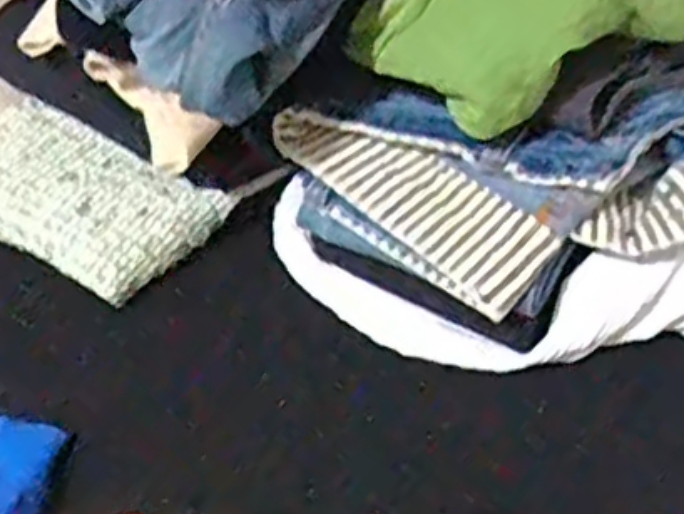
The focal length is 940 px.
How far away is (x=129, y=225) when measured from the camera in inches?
24.07

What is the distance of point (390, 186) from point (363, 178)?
1.7 cm

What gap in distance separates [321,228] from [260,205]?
77mm

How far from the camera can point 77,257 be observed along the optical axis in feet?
1.973

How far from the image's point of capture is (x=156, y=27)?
47.2cm

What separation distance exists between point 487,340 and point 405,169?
11.1 cm

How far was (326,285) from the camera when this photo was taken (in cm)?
59.4

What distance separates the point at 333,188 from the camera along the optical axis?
21.83 inches

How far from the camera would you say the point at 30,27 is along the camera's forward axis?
0.645 metres

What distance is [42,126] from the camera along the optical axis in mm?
664

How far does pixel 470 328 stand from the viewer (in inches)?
22.15

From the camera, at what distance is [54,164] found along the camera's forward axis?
638mm

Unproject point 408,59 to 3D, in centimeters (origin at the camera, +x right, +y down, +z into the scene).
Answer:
(3.7, -10.7, 52.6)

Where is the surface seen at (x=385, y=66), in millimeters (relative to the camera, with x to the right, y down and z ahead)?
(24, -105, 537)

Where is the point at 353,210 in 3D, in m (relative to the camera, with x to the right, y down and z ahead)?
(0.007, -0.026, 0.551)

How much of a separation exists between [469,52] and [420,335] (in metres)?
0.168

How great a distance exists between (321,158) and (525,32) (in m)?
0.138
